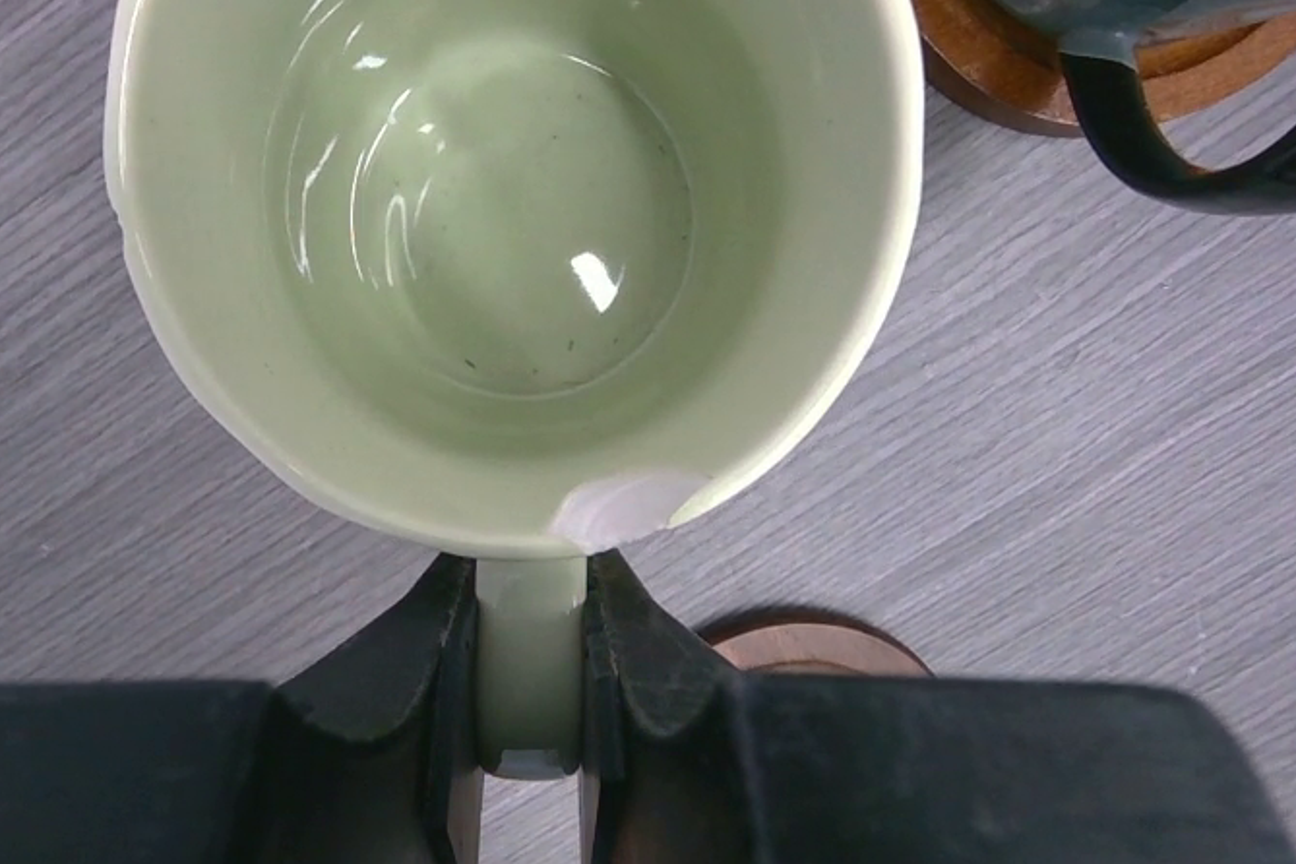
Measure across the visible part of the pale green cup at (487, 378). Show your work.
True size ≈ 7.3 cm
Opposite edges: (183, 378), (847, 378)
Apparent size = 847 − 183 = 664 px
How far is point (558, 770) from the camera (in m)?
0.11
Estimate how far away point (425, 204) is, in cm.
16.7
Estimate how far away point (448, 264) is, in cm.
17.0
